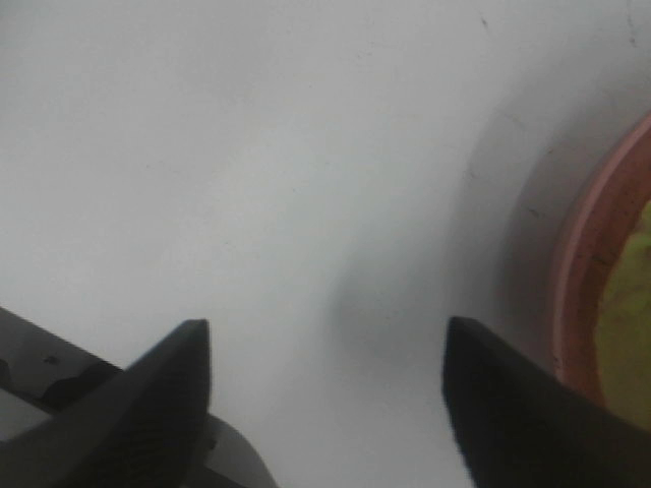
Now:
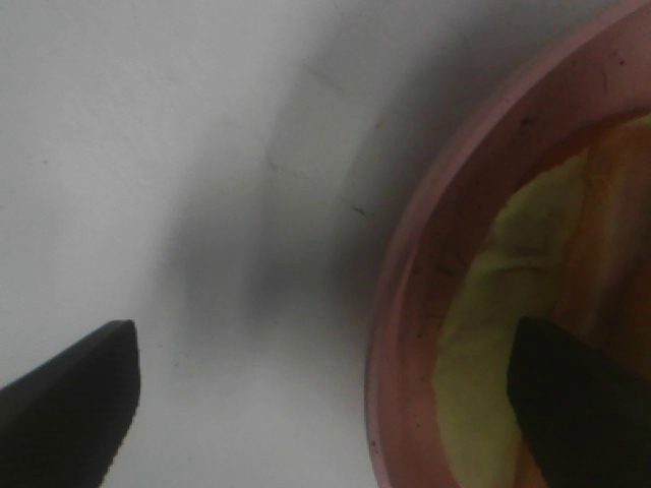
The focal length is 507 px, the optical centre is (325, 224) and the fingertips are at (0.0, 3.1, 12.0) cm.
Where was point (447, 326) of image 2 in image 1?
[606, 292]
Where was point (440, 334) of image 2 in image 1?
[601, 300]
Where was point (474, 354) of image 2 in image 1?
[628, 314]
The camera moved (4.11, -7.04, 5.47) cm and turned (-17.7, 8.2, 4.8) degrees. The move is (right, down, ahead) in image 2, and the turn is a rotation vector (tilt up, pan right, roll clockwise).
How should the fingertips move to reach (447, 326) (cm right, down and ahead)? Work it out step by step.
In image 1: (606, 292)
Lens distortion: small
With the camera's turn undone = (606, 292) rotated by (17.7, -8.2, -4.8) degrees = (518, 115)
Shift in y = 115 - 326 = -211 px
Pixels from centre = 115 - 224 = -109 px
Depth = (focal length * move down - pixels from centre * move ahead) / shift = (507 * (-7.04) - (-109) * 5.47) / (-211) = (-3569.28 - (-596.23)) / (-211) = -2973.05 / (-211) = 14.1 cm
Right of the camera = (x - centre x) * depth / focal length = (447 - 325) * 14.1 / 507 = 3.4 cm
Down from the camera = (y - centre y) * depth / focal length = (326 - 224) * 14.1 / 507 = 2.8 cm
From the fingertips = (right, down, depth) - fingertips = (3.4, 2.8, 14.1) - (0.0, 3.1, 12.0) = (3.4, -0.3, 2.1) cm
Would the fingertips close on that exact spot? no
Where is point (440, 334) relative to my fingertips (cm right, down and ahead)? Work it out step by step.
In image 1: (601, 300)
Lens distortion: small
With the camera's turn undone = (601, 300) rotated by (17.7, -8.2, -4.8) degrees = (513, 123)
Shift in y = 123 - 334 = -211 px
Pixels from centre = 123 - 224 = -101 px
Depth = (focal length * move down - pixels from centre * move ahead) / shift = (507 * (-7.04) - (-101) * 5.47) / (-211) = (-3569.28 - (-552.47)) / (-211) = -3016.81 / (-211) = 14.3 cm
Right of the camera = (x - centre x) * depth / focal length = (440 - 325) * 14.3 / 507 = 3.2 cm
Down from the camera = (y - centre y) * depth / focal length = (334 - 224) * 14.3 / 507 = 3.1 cm
From the fingertips = (right, down, depth) - fingertips = (3.2, 3.1, 14.3) - (0.0, 3.1, 12.0) = (3.2, 0.0, 2.3) cm
Would the fingertips close on that exact spot? no
